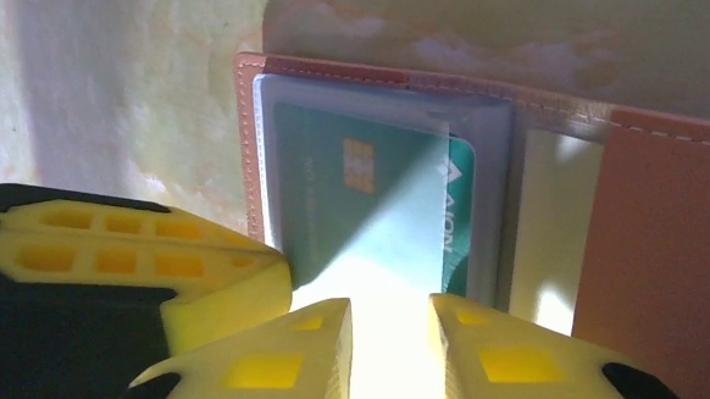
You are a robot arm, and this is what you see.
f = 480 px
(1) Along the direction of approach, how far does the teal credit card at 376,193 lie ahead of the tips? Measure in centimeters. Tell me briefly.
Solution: Roughly 1.4cm ahead of the tips.
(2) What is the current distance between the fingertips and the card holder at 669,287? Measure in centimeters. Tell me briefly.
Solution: 4.9cm away.
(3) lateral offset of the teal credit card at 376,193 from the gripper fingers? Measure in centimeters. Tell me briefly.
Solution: Something like 0.3cm left.
